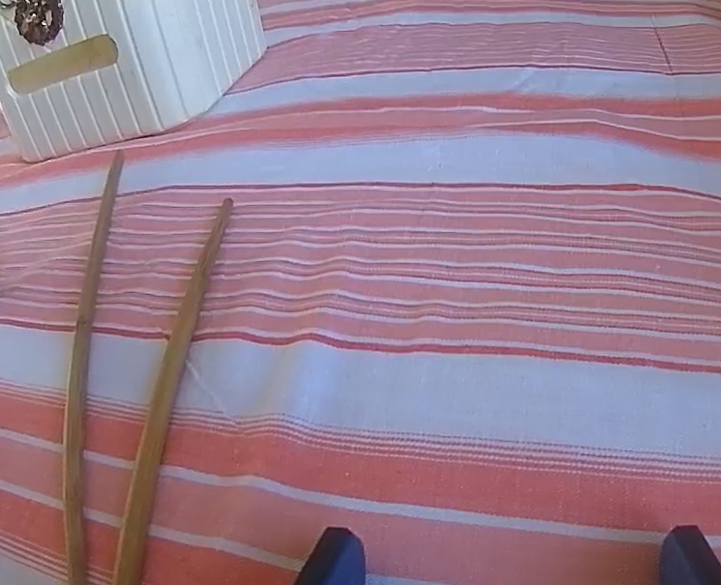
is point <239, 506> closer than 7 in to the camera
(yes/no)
Yes.
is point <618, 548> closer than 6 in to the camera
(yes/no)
Yes.
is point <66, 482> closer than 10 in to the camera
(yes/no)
Yes.
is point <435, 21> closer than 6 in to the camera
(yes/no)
No.
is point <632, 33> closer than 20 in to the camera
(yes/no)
Yes.
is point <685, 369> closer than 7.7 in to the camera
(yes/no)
Yes.
